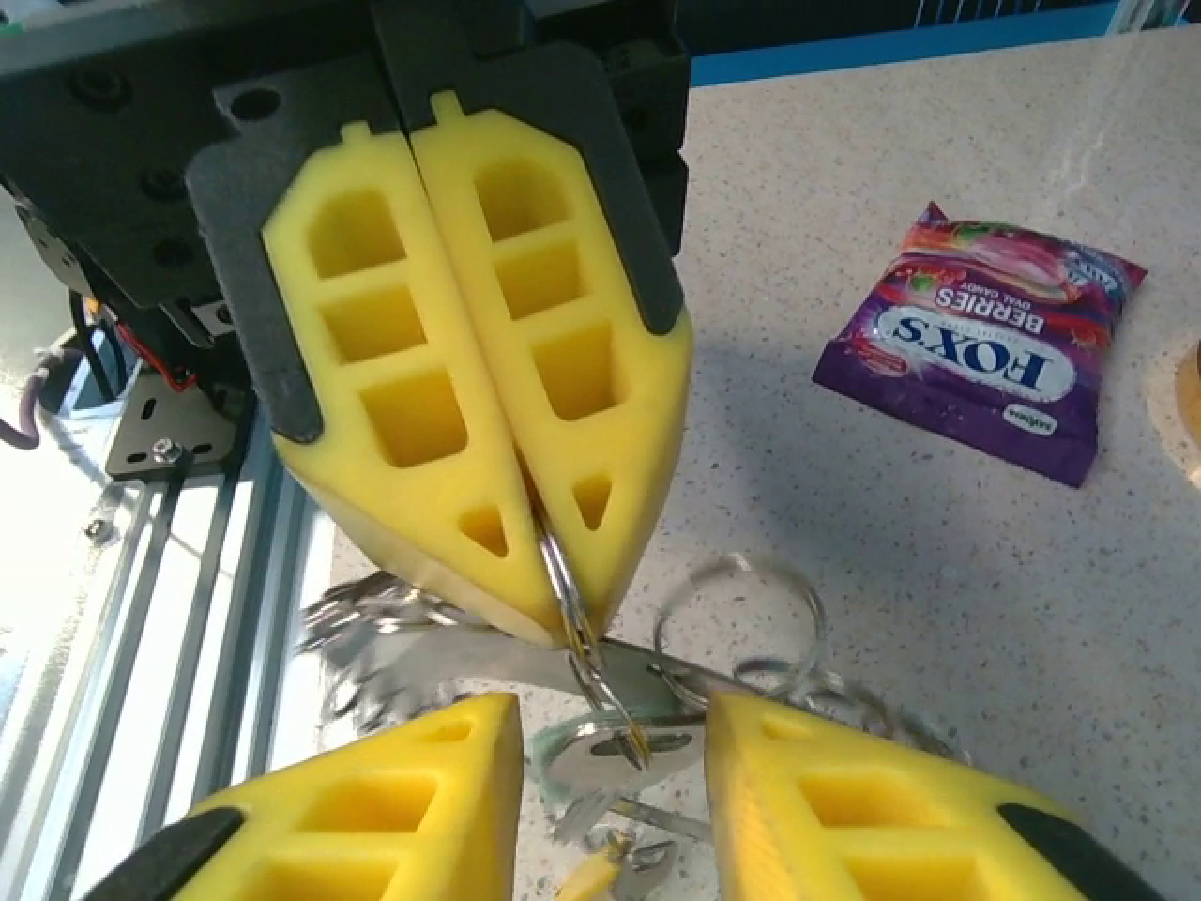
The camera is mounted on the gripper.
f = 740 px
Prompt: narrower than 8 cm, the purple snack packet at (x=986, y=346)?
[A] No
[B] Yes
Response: [A]

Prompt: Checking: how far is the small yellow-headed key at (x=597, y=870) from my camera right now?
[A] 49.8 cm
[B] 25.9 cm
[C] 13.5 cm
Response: [B]

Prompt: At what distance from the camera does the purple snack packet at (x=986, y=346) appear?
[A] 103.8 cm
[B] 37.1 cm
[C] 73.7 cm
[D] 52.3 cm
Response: [B]

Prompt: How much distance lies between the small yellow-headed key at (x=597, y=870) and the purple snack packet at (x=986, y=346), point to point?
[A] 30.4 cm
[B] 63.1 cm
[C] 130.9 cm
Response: [A]

